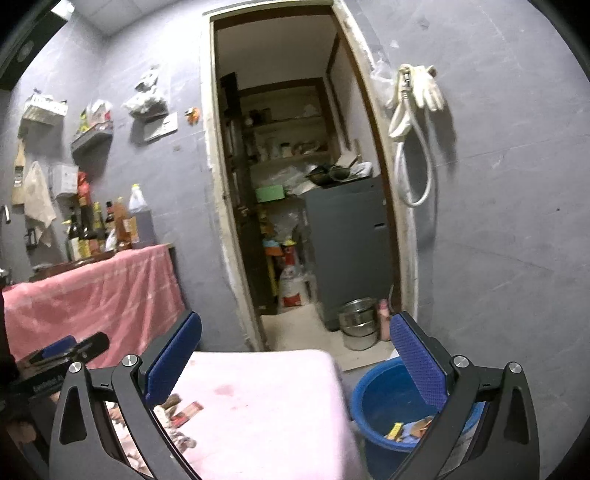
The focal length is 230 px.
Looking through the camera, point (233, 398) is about 12.3 in away.
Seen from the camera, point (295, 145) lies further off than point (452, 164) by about 56.2 in.
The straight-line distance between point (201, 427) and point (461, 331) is 35.0 in.
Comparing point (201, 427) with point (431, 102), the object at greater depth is point (431, 102).
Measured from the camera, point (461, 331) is 25.5 in away.
